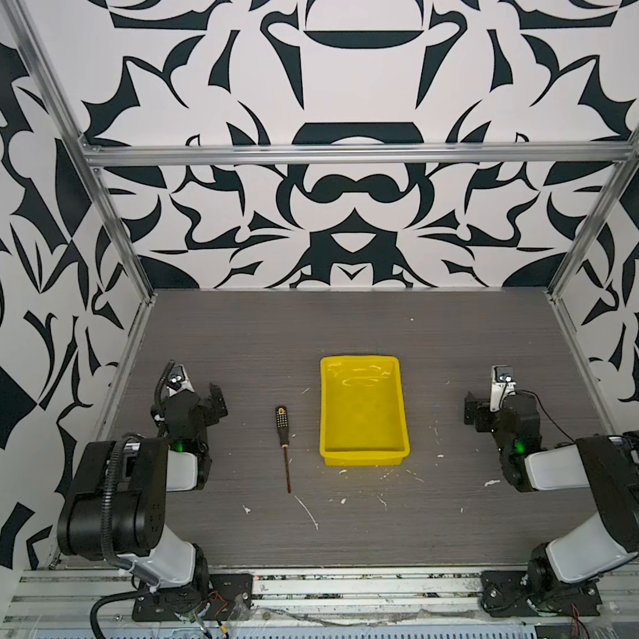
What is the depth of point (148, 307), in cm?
125.3
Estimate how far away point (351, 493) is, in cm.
87.4
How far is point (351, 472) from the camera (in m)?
0.902
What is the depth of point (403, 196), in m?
1.059
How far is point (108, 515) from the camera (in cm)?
43.1
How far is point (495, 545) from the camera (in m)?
0.817
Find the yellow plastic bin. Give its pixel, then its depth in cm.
(363, 419), 97.1 cm
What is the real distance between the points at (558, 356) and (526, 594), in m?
0.617
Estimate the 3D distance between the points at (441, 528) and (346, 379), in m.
0.391
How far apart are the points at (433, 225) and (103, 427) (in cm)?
95.5
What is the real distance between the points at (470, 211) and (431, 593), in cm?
85.5
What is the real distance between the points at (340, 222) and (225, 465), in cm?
65.1
